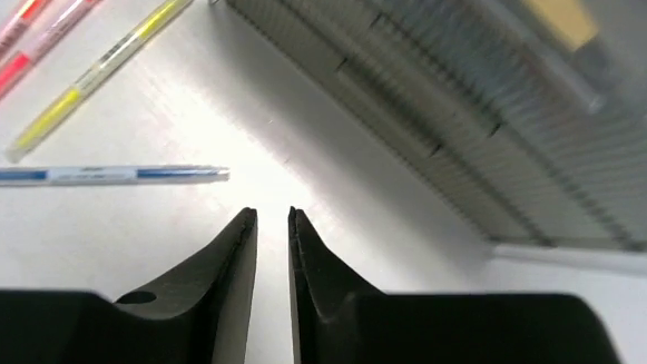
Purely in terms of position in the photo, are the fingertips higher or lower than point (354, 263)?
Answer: Higher
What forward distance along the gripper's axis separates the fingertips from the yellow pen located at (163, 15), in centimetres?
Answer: Approximately 16.4 cm
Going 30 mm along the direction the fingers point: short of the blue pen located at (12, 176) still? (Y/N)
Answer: Y
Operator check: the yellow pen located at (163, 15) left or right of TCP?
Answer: Left
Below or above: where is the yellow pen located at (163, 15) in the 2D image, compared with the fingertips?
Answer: Above
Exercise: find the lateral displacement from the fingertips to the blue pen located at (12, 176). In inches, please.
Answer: 6.0 in left
